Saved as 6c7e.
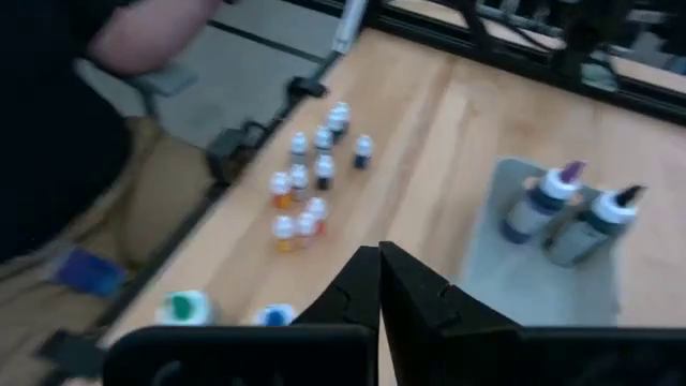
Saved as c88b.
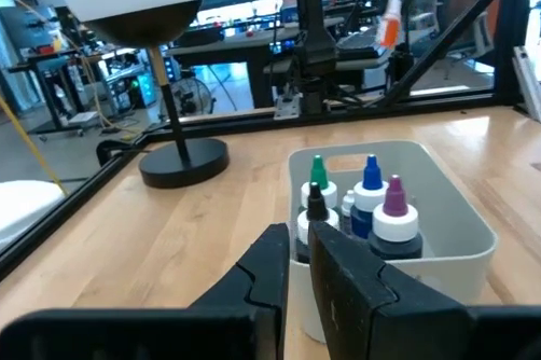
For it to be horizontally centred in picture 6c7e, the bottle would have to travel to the left.
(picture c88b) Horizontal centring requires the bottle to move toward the left.
